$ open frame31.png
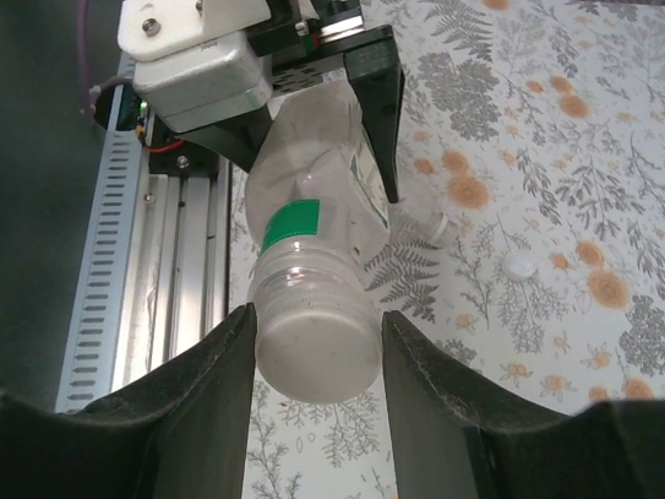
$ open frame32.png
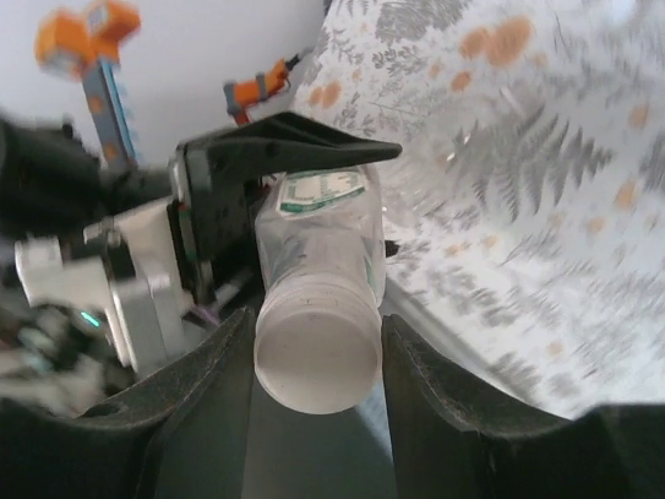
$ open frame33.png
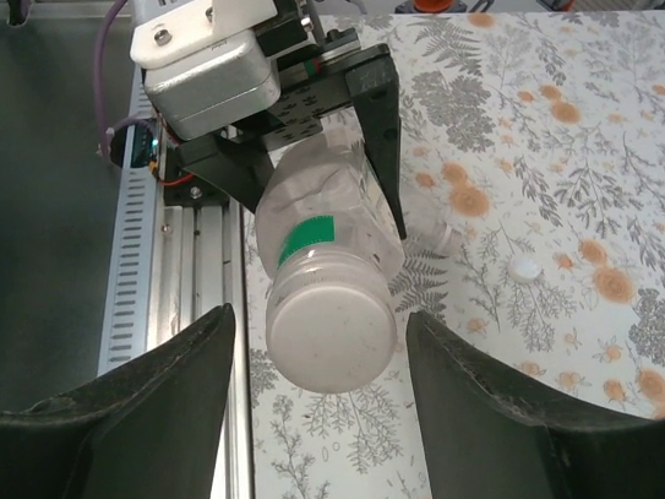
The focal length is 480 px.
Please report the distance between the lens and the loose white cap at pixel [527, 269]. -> 19.5 inches
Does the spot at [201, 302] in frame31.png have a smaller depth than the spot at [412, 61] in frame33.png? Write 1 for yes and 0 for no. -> 1
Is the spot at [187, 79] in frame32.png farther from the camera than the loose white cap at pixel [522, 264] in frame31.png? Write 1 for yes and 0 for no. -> 1
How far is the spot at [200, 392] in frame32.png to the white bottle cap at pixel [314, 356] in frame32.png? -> 2.4 inches
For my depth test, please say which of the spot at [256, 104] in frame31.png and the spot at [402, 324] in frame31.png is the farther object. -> the spot at [256, 104] in frame31.png
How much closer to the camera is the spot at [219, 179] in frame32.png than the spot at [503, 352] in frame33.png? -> 9.0 inches
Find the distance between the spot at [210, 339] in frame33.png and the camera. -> 4.6 inches
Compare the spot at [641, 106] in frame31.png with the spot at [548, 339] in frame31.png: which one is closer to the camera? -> the spot at [548, 339] in frame31.png
